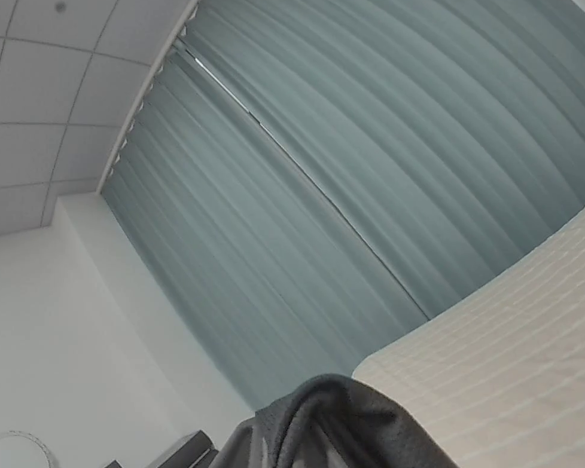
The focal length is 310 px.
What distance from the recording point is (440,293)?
5.175 feet

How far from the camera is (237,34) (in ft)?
6.12

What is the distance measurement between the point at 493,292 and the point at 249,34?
6.510ft

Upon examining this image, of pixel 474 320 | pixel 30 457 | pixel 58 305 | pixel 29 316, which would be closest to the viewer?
pixel 474 320

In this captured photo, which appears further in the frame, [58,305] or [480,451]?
[58,305]

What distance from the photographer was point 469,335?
0.91 metres

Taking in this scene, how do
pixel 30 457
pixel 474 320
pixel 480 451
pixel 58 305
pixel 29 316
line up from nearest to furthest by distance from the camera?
pixel 480 451 < pixel 474 320 < pixel 30 457 < pixel 29 316 < pixel 58 305

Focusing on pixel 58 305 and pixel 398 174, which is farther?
pixel 58 305

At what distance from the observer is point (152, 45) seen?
6.632ft

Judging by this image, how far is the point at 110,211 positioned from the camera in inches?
108.68

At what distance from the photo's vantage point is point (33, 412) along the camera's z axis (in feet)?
4.92

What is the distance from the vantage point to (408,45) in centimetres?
144.6

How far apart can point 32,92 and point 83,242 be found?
4.236ft

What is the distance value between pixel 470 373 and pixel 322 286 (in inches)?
47.60

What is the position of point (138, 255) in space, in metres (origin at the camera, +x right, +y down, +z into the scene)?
(-1.420, 0.185, 2.654)

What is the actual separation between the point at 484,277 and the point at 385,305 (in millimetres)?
562

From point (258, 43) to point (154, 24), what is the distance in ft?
2.72

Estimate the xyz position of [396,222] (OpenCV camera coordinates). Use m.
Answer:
(0.559, -0.065, 1.631)

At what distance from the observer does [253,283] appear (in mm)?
2119

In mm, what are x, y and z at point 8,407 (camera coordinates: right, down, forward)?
(-1923, 1151, 1396)

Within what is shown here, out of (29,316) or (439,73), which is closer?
(439,73)

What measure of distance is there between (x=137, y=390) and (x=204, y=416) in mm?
615

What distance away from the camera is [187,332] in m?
2.45
